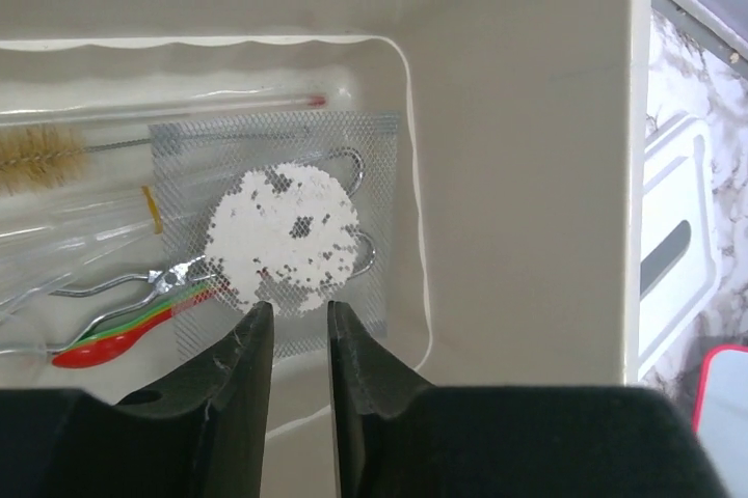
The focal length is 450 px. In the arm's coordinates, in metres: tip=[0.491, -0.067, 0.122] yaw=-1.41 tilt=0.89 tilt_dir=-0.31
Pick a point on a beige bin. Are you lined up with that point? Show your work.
Beige bin: at (512, 77)
Spot straight below the gripper: (225, 277)
Offset right in the image ≈ 0.092 m
Offset up in the image ≈ 0.087 m
Image right, in the arm's axes = (cos(yaw), sin(yaw)) = (cos(-1.41), sin(-1.41)) = (0.160, -0.987)
Image up, in the arm's axes = (-sin(yaw), cos(yaw)) = (0.987, 0.160)
Move = offset right × image right + offset up × image up = 0.092 × (0.160, -0.987) + 0.087 × (0.987, 0.160) = (0.101, -0.077) m
Goal = tip + move = (0.491, -0.067) + (0.101, -0.077) = (0.592, -0.144) m
Distance to move = √(0.101² + (-0.077)²) = 0.127 m
Lined up (within 0.02 m)? 0.127 ≥ 0.02, so no
